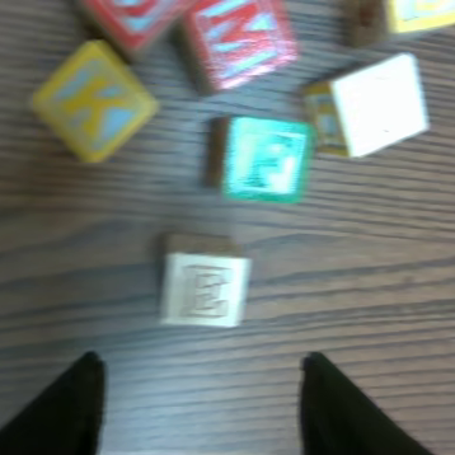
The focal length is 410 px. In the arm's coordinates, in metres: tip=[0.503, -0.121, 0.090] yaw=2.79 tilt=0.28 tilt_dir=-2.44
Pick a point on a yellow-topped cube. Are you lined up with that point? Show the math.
Yellow-topped cube: at (95, 106)
Spot straight below the gripper: (171, 284)
Error right in the picture ≈ -0.025 m
Error up in the picture ≈ 0.064 m
Picture right, in the arm's axes = (cos(yaw), sin(yaw)) = (cos(2.79), sin(2.79)) = (-0.939, 0.344)
Picture up, in the arm's axes = (-sin(yaw), cos(yaw)) = (-0.344, -0.939)
Move = error right × picture right + error up × picture up = -0.025 × (-0.939, 0.344) + 0.064 × (-0.344, -0.939) = (0.001, -0.069) m
Target = tip + move = (0.503, -0.121) + (0.001, -0.069) = (0.504, -0.190) m
Length of the move = √(0.001² + (-0.069)²) = 0.069 m
Lined up (within 0.02 m)? 0.069 ≥ 0.02, so no
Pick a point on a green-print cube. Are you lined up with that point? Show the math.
Green-print cube: at (267, 144)
Spot straight below the gripper: (171, 284)
Error right in the picture ≈ 0.034 m
Error up in the picture ≈ 0.052 m
Picture right, in the arm's axes = (cos(yaw), sin(yaw)) = (cos(2.79), sin(2.79)) = (-0.939, 0.344)
Picture up, in the arm's axes = (-sin(yaw), cos(yaw)) = (-0.344, -0.939)
Move = error right × picture right + error up × picture up = 0.034 × (-0.939, 0.344) + 0.052 × (-0.344, -0.939) = (-0.050, -0.037) m
Target = tip + move = (0.503, -0.121) + (-0.050, -0.037) = (0.453, -0.158) m
Length of the move = √((-0.050)² + (-0.037)²) = 0.062 m
Lined up (within 0.02 m)? 0.062 ≥ 0.02, so no
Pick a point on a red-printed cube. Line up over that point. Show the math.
Red-printed cube: at (239, 36)
Spot straight below the gripper: (171, 284)
Error right in the picture ≈ 0.022 m
Error up in the picture ≈ 0.087 m
Picture right, in the arm's axes = (cos(yaw), sin(yaw)) = (cos(2.79), sin(2.79)) = (-0.939, 0.344)
Picture up, in the arm's axes = (-sin(yaw), cos(yaw)) = (-0.344, -0.939)
Move = error right × picture right + error up × picture up = 0.022 × (-0.939, 0.344) + 0.087 × (-0.344, -0.939) = (-0.051, -0.074) m
Target = tip + move = (0.503, -0.121) + (-0.051, -0.074) = (0.452, -0.195) m
Length of the move = √((-0.051)² + (-0.074)²) = 0.090 m
Lined up before moving (within 0.02 m)? 0.090 ≥ 0.02, so no
